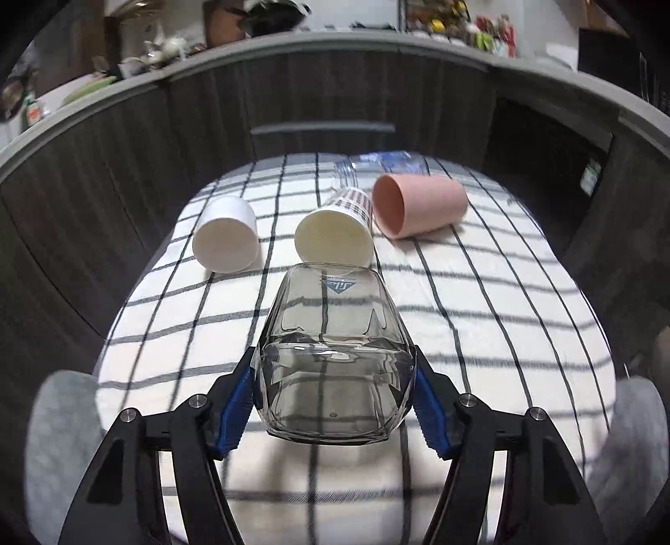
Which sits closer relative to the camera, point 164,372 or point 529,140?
point 164,372

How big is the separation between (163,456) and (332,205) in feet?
0.85

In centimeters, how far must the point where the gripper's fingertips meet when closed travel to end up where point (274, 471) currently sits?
9.9

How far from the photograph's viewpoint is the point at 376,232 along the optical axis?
11.96 inches

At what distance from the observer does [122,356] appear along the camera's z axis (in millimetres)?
189

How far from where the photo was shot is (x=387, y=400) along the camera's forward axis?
0.09 metres

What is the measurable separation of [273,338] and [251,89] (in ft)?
3.57

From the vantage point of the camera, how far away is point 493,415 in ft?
0.20

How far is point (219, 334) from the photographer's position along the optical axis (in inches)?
8.35

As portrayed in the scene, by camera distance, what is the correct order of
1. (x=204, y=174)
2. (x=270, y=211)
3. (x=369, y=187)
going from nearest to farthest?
1. (x=369, y=187)
2. (x=270, y=211)
3. (x=204, y=174)

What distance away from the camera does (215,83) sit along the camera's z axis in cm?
73.0

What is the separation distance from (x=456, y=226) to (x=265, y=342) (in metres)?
0.31

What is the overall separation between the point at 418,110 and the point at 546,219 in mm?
628

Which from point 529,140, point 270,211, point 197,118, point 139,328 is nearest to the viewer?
point 139,328

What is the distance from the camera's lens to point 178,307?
232 millimetres

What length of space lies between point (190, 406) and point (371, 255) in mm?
191

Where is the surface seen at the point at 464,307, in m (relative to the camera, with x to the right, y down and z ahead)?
(0.129, 0.023, 0.227)

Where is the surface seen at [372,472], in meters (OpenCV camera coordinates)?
(0.026, 0.125, 0.137)

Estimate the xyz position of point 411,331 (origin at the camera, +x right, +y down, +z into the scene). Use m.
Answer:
(0.068, 0.041, 0.211)

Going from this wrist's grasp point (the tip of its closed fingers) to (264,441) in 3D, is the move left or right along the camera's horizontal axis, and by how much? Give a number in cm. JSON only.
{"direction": "left", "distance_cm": 4.8}

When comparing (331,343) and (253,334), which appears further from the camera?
(253,334)

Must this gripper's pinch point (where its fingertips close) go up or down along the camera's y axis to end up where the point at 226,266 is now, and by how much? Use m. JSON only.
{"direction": "up", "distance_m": 0.054}

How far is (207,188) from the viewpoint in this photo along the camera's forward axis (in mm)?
410

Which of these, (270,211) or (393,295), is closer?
(393,295)

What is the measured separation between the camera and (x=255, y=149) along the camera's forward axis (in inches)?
38.57

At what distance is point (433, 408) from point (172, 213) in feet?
4.22

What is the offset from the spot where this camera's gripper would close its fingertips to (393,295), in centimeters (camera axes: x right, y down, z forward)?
(5.9, -2.4, 10.9)
